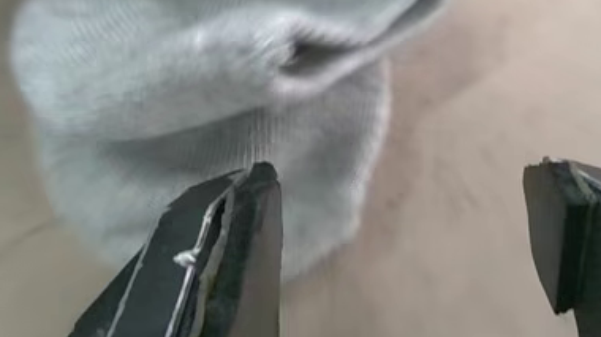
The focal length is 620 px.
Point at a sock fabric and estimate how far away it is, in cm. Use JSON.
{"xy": [171, 68], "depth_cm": 11.8}
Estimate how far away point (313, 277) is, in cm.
12.4
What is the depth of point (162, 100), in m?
0.120
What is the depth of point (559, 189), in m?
0.084
